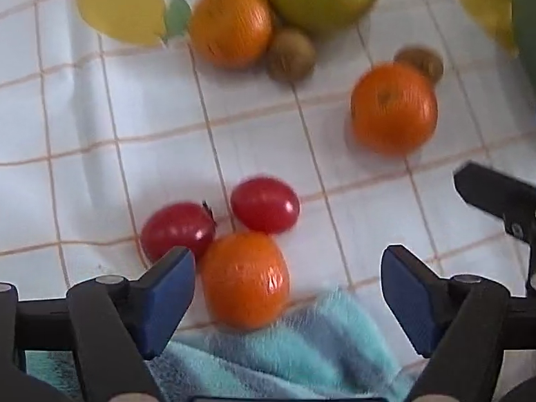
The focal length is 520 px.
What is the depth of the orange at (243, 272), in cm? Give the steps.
Actual size ≈ 4.2 cm
Opposite edges: (233, 233), (257, 327)
Apparent size = √((257 - 233)² + (327 - 233)²) = 97 px
Distance from the camera = focal length · actual size / apparent size = 520 · 4.2 / 97 = 22.5 cm
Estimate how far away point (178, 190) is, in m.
0.248
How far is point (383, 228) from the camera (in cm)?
25.8
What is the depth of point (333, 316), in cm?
22.7
